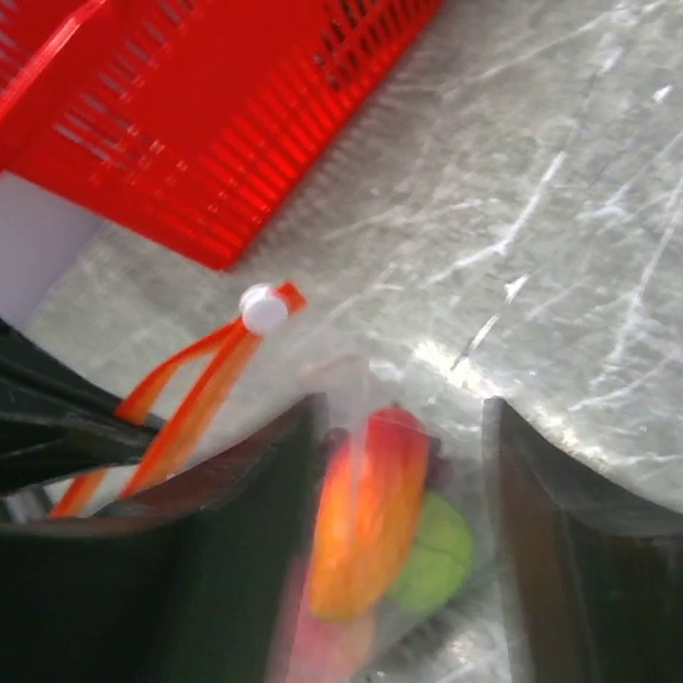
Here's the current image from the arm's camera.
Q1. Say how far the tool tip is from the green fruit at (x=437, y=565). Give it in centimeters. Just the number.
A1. 20.6

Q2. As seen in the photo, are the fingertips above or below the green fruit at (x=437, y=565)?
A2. above

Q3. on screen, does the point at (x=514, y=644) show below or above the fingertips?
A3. below

